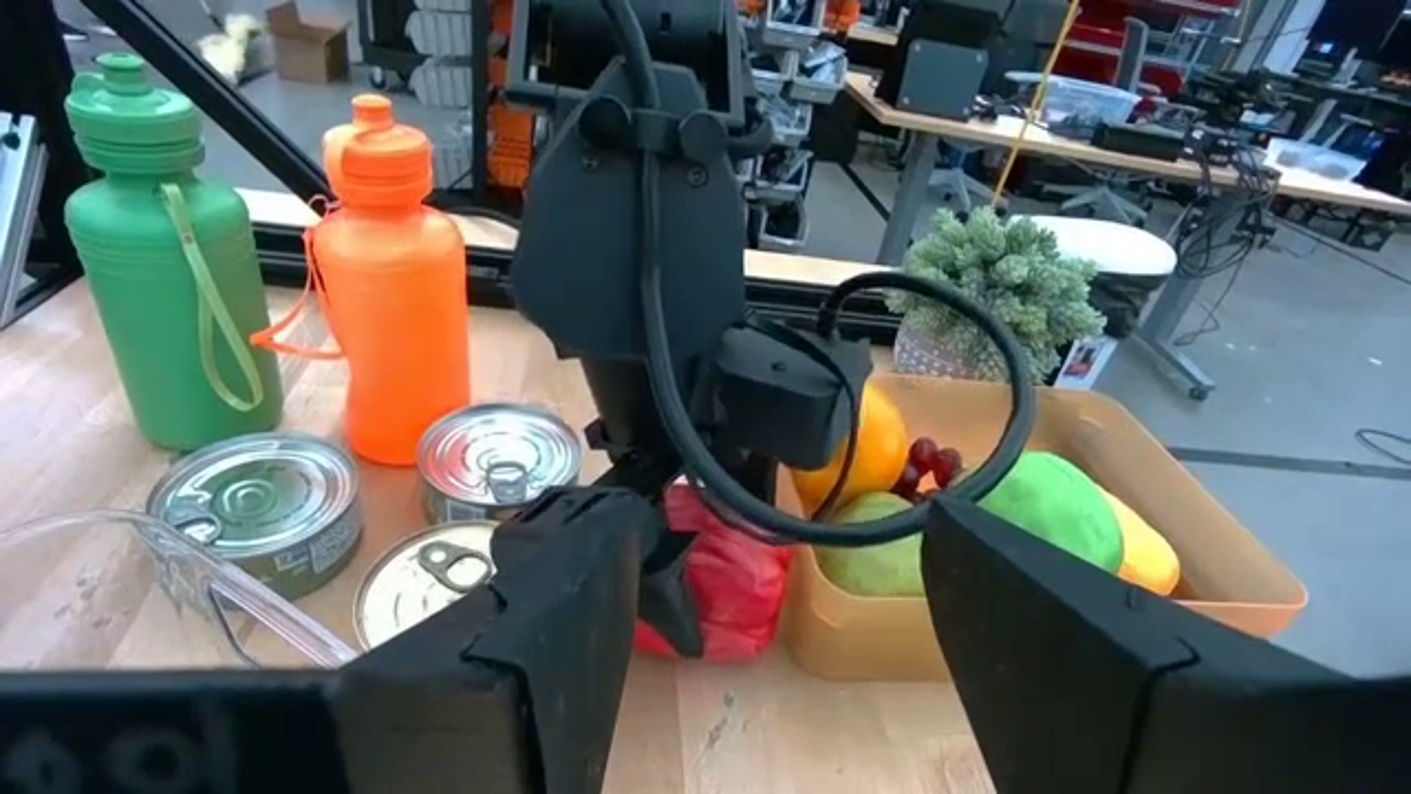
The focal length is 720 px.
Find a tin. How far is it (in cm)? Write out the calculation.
Location: (256, 495)
Endpoints: (197, 452), (354, 549)
Apparent size = √((354 − 197)² + (549 − 452)²) = 185 px
Physical size ≈ 8.9 cm
Distance = focal length × physical size ÷ apparent size = 720 × 8.9 ÷ 185 = 34.6 cm
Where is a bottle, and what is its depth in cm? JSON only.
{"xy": [159, 223], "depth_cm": 32.2}
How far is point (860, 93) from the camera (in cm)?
212.1
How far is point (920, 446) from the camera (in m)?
0.428
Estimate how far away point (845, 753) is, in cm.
31.0
